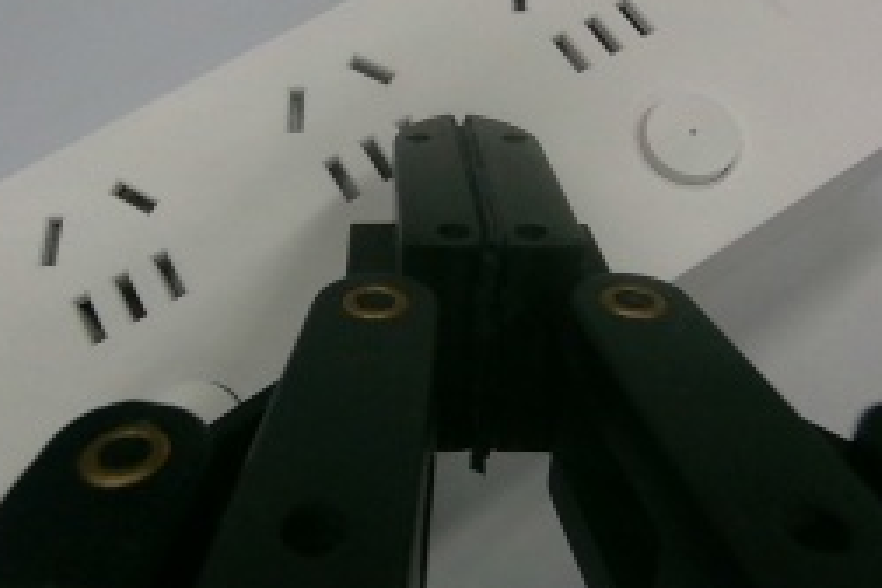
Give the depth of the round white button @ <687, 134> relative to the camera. roughly 117 millimeters
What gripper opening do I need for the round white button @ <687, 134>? roughly 15 millimeters
